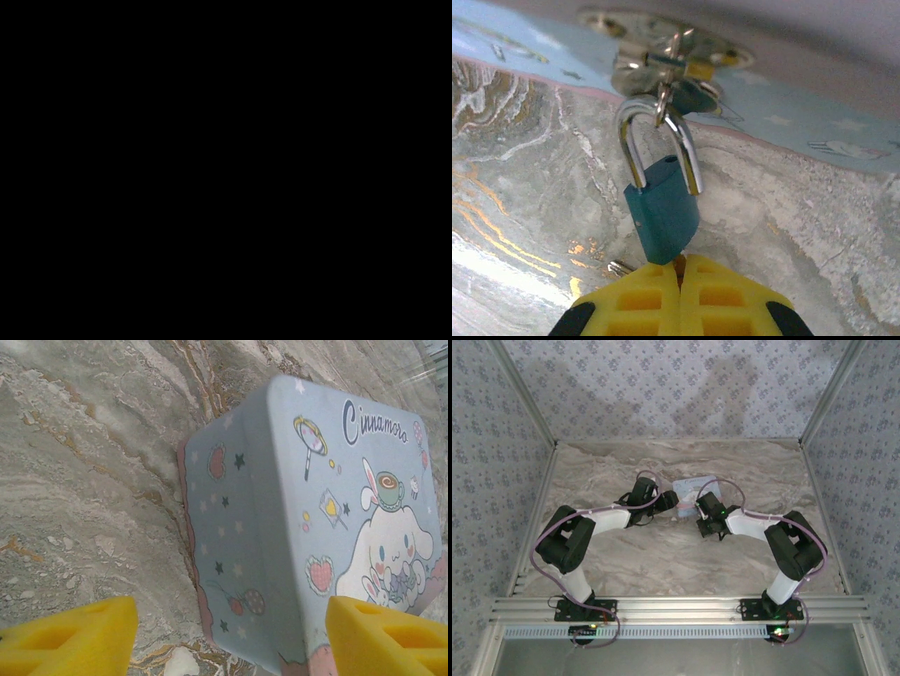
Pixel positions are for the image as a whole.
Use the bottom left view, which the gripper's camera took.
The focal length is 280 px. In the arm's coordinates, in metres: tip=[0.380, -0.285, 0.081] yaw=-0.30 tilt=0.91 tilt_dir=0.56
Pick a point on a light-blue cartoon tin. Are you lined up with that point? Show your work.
Light-blue cartoon tin: at (315, 515)
Where the gripper would land if lowered vertically: (153, 594)
Gap right in the image ~ 0.028 m
Gap up in the image ~ 0.034 m
Image right, in the arm's axes = (cos(yaw), sin(yaw)) = (cos(-0.30), sin(-0.30)) = (0.955, -0.296)
Image up, in the arm's axes = (-sin(yaw), cos(yaw)) = (0.296, 0.955)
Move = gap right * image right + gap up * image up = 0.028 * (0.955, -0.296) + 0.034 * (0.296, 0.955) = (0.037, 0.024) m
Target = tip + move = (0.380, -0.285) + (0.037, 0.024) = (0.417, -0.261) m
Length of the move = sqrt(0.037**2 + 0.024**2) = 0.044 m
Lined up (within 0.02 m)? 0.044 >= 0.02, so no
